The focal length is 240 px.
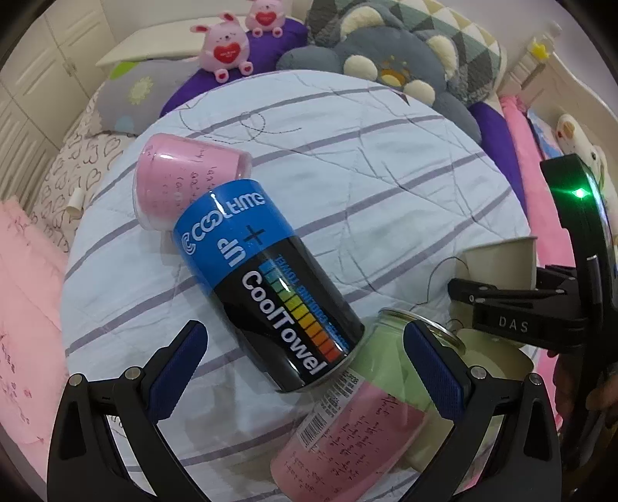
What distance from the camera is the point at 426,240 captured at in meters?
0.184

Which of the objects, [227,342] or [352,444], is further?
[227,342]

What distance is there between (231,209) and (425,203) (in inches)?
6.65

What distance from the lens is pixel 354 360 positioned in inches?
4.86

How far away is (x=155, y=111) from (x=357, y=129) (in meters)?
0.753

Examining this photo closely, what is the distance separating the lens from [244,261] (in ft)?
0.346

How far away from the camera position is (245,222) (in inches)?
4.35

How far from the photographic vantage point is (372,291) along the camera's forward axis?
16.9 centimetres

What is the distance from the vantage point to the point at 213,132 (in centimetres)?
18.8

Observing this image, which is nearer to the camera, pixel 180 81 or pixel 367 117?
pixel 367 117

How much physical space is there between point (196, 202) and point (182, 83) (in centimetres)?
75.2

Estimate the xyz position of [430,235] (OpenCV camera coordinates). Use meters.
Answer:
(0.110, -0.015, 0.185)

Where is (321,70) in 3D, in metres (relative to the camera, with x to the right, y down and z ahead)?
(0.047, -0.484, 0.492)

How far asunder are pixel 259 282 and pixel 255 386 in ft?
0.299

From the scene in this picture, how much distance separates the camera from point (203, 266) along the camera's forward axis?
0.110 metres

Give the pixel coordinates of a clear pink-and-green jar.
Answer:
(366, 405)

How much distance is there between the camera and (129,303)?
0.482 ft

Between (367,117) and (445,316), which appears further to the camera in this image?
(367,117)
